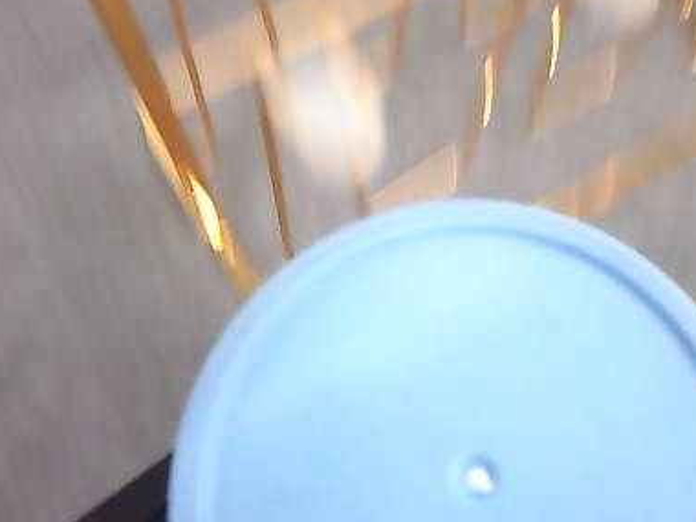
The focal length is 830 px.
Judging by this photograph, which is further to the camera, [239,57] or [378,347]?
[239,57]

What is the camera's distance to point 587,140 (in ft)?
1.161

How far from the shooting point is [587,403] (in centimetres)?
8.0

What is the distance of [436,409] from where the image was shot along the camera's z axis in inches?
3.20

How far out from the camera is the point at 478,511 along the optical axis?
7.8cm

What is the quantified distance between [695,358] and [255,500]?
0.148ft

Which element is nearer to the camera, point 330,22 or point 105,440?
point 105,440

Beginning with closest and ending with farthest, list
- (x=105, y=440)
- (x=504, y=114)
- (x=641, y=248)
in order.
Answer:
1. (x=105, y=440)
2. (x=641, y=248)
3. (x=504, y=114)

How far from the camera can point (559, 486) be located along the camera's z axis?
3.09 inches

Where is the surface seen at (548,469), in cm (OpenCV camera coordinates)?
(1.9, 2.0, 7.9)

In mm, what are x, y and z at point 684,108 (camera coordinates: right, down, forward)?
(150, -68, 358)

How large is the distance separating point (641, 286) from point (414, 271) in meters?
0.023

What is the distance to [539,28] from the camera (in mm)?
372

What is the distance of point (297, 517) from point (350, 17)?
326mm

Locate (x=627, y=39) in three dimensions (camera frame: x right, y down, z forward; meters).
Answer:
(0.128, -0.102, 0.370)

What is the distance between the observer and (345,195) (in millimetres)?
347

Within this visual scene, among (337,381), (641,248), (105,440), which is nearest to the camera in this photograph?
(337,381)

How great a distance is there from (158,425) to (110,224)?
0.084 m

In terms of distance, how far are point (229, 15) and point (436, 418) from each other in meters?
0.328

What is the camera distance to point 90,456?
313 mm

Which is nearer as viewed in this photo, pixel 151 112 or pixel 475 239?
pixel 475 239

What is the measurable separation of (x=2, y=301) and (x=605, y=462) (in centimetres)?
29.9

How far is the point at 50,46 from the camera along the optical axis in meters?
0.375
